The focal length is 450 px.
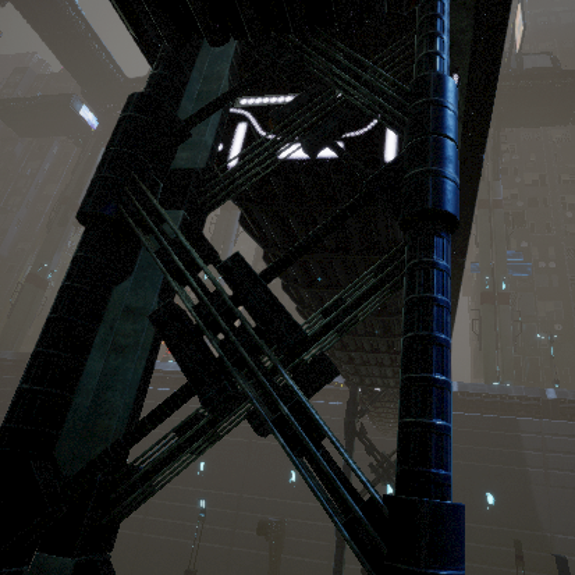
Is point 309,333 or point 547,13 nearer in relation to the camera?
point 309,333

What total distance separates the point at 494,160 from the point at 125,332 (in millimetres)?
41692

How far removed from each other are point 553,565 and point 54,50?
56179 mm

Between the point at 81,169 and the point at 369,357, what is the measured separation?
47728mm

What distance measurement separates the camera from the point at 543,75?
3372 cm

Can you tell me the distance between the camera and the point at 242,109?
6.25 meters

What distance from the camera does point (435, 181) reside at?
9.50 feet

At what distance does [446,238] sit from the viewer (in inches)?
113

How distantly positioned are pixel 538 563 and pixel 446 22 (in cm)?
2819

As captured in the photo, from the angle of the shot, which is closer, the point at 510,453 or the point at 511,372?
the point at 510,453

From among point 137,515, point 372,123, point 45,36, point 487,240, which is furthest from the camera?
point 45,36

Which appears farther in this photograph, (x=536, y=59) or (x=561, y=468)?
(x=536, y=59)

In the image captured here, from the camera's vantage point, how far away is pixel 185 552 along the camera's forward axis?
28.2 meters

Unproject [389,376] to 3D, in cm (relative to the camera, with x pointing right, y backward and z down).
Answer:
(329, -1395, 280)

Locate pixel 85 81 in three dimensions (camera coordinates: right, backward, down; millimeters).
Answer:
(-20222, -47285, -21138)

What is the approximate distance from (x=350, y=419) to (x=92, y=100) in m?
47.8

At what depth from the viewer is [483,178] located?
37977 millimetres

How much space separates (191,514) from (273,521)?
6.72 meters

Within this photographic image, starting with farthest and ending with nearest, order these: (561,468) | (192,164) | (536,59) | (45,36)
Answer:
(536,59) → (45,36) → (561,468) → (192,164)

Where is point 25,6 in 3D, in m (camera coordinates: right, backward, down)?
(-22.32, -40.47, -24.45)

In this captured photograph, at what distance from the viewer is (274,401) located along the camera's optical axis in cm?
273

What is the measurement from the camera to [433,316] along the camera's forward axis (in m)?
2.62

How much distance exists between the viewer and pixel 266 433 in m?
3.79
